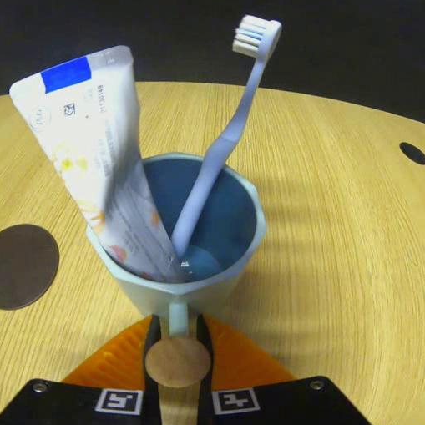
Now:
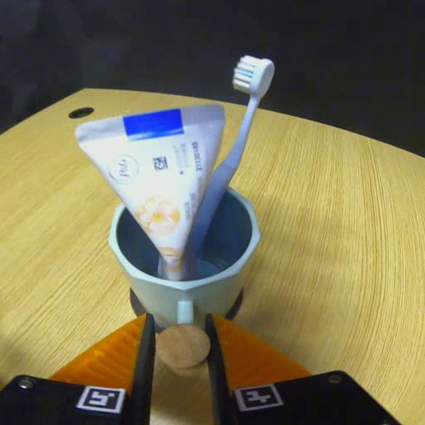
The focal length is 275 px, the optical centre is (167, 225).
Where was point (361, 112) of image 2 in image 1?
[290, 70]
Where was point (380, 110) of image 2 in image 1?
[310, 66]
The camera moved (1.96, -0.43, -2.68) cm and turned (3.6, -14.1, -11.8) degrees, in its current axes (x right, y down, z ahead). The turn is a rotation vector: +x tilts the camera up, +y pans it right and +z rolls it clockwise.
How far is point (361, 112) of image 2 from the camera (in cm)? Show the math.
Match in image 1: (290, 70)
Lens distortion: too large to triangulate
Estimated depth ≈ 31.5 cm
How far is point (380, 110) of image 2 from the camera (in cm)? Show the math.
Match in image 1: (310, 66)
Lens distortion: too large to triangulate
Estimated depth ≈ 29.0 cm
